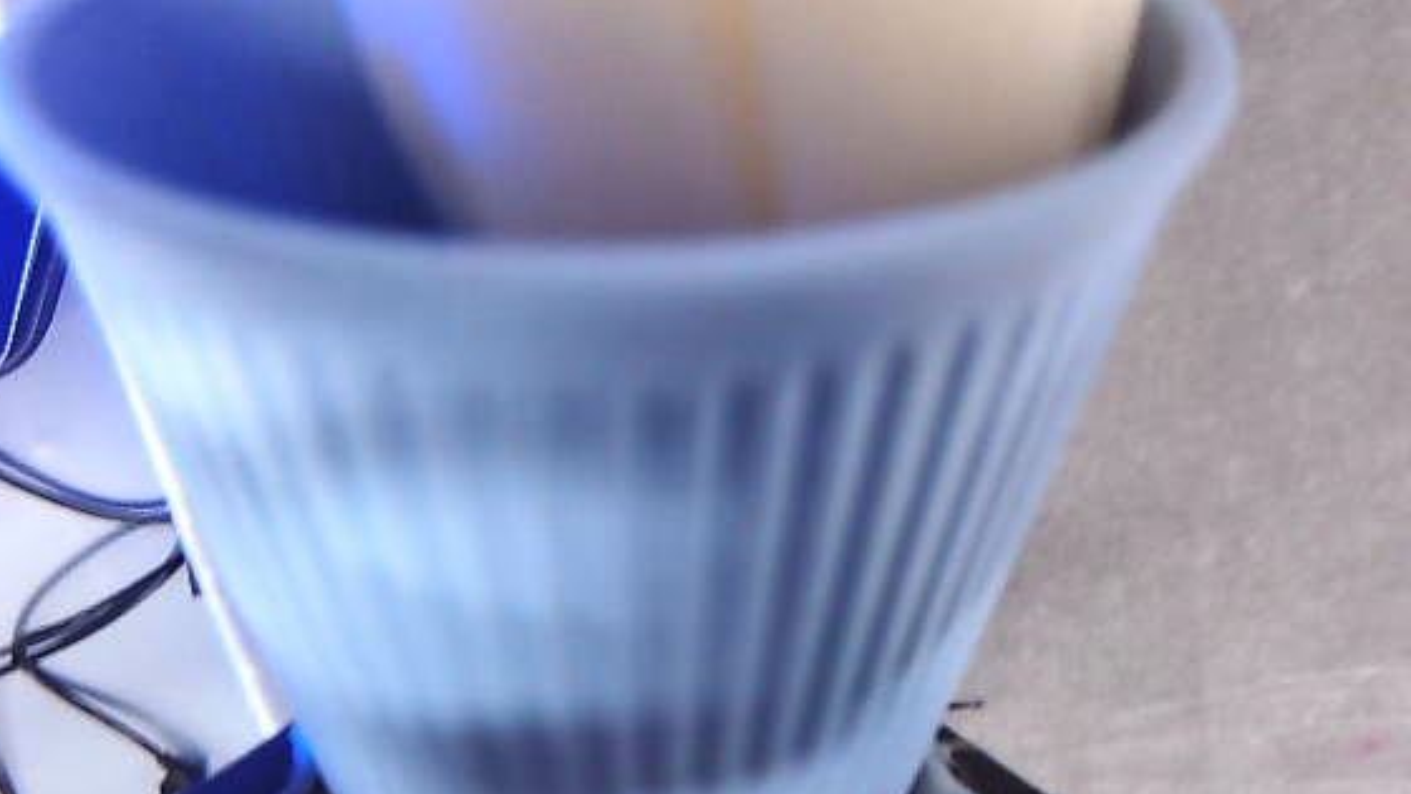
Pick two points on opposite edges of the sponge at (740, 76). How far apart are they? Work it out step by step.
Physical size ≈ 6.4 cm
Edges: (371, 76), (1122, 76)
Size in pixels = 1122 − 371 = 751 px
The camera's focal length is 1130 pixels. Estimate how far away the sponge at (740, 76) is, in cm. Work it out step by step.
Distance from the camera = focal length × physical size / size in pixels = 1130 × 6.4 / 751 = 9.6 cm
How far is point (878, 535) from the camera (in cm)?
7.9
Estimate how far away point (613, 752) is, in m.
0.086
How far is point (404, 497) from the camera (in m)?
0.074
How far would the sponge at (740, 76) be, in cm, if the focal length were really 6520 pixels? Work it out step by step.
Distance from the camera = focal length × physical size / size in pixels = 6520 × 6.4 / 751 = 55.6 cm
